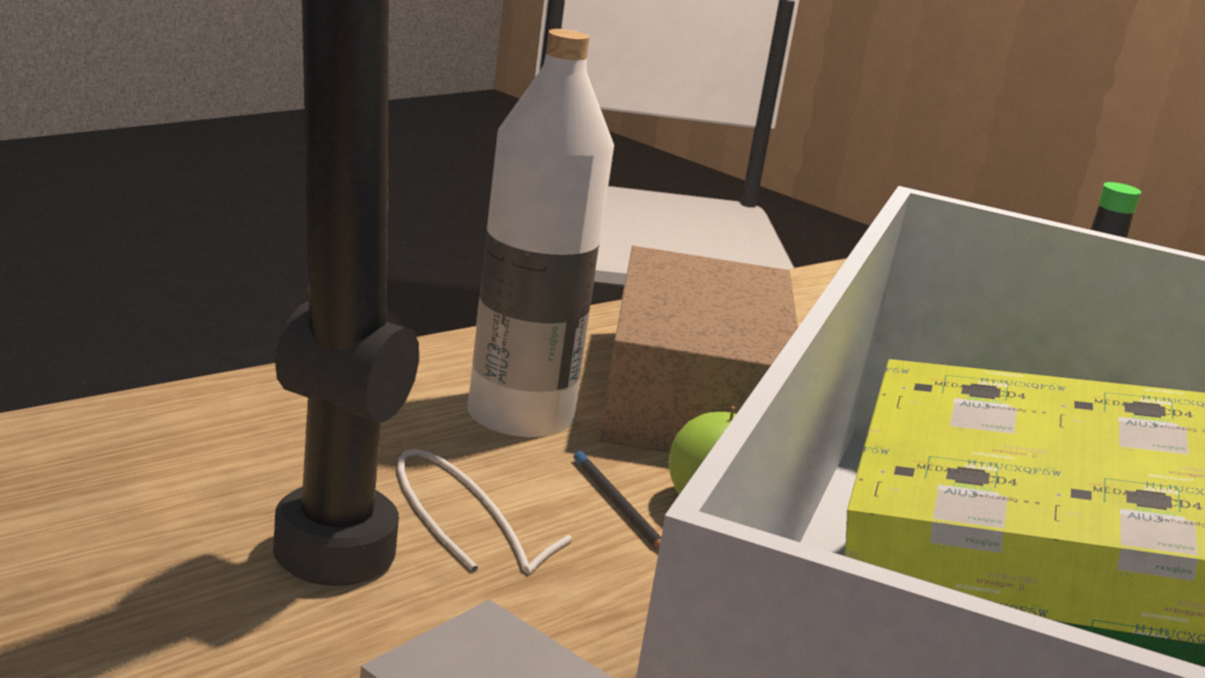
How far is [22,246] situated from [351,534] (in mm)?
2409

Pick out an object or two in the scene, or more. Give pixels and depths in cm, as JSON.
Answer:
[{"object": "bottle", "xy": [541, 249], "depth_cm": 101.2}]

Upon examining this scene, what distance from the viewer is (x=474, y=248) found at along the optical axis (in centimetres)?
334.7

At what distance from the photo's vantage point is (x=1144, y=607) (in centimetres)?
77.2

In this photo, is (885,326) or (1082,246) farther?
(885,326)

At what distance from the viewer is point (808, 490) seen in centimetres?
93.7

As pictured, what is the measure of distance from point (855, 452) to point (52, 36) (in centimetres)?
312.8

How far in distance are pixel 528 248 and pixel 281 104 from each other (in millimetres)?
3432

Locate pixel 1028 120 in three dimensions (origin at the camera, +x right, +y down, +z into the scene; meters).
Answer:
(1.133, -0.582, 3.602)

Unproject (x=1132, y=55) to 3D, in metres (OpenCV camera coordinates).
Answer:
(1.325, -0.709, 3.389)

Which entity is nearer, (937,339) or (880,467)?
(880,467)

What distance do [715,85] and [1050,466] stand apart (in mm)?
1563

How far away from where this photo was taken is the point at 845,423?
1065 millimetres

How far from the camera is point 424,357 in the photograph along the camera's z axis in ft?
3.89

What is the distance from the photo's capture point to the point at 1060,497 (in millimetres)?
803

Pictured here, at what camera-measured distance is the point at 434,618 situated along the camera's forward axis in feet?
2.75

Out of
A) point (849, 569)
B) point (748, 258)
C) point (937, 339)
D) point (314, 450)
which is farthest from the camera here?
point (748, 258)

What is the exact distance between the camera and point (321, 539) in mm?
839
